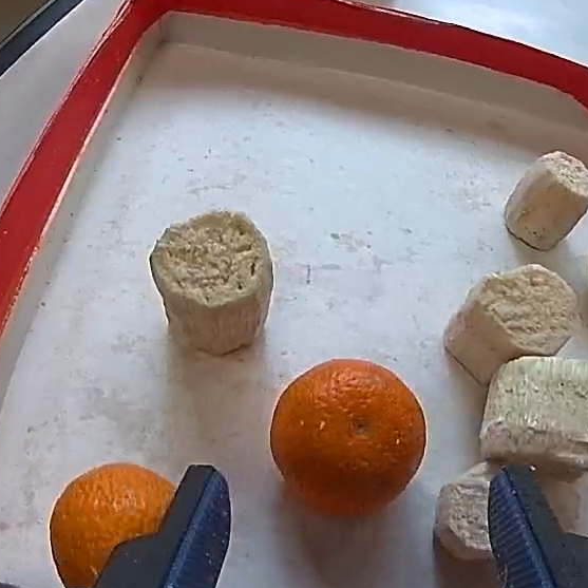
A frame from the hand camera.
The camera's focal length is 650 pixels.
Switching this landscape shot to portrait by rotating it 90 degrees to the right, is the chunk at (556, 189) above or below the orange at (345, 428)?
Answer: below
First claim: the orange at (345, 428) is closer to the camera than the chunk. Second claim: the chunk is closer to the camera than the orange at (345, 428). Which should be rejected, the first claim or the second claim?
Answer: the second claim
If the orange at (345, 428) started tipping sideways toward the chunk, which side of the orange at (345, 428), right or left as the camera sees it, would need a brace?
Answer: right
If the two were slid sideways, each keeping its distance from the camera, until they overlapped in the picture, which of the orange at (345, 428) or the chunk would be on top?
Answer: the orange
